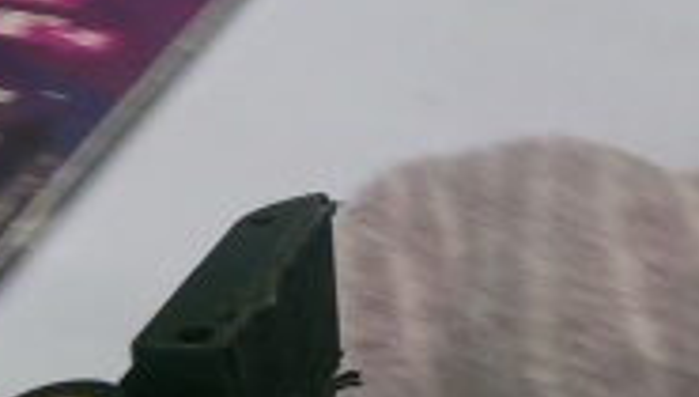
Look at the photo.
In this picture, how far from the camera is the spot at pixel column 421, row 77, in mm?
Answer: approximately 256 millimetres
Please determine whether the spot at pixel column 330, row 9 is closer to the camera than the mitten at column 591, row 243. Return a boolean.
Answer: false
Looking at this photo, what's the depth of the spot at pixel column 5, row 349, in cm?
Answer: approximately 20.0 centimetres
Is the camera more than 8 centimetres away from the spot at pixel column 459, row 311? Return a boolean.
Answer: true
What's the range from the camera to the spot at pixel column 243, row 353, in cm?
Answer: approximately 7.4 centimetres
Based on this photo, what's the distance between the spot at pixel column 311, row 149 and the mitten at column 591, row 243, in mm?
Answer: approximately 83 millimetres
